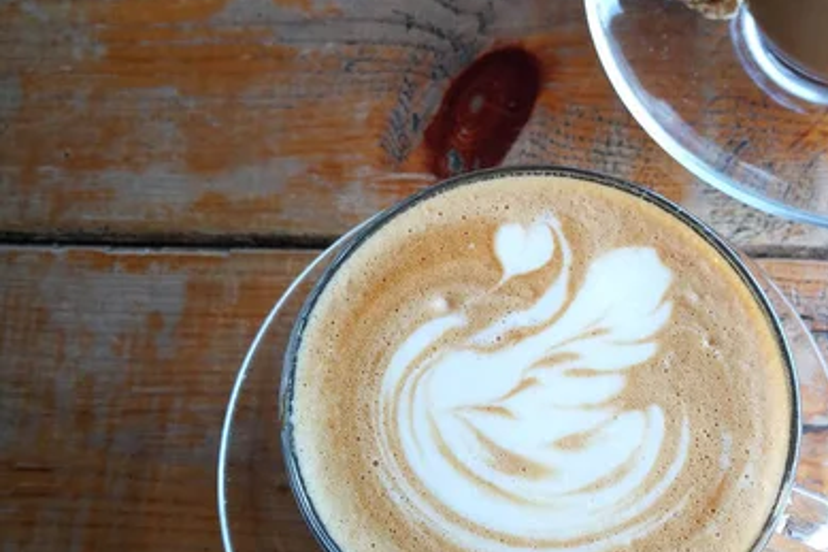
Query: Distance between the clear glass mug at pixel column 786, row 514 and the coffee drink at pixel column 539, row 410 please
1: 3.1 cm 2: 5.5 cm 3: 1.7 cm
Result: 2: 5.5 cm
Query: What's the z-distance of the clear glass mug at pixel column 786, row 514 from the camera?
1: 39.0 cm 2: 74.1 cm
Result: 1: 39.0 cm
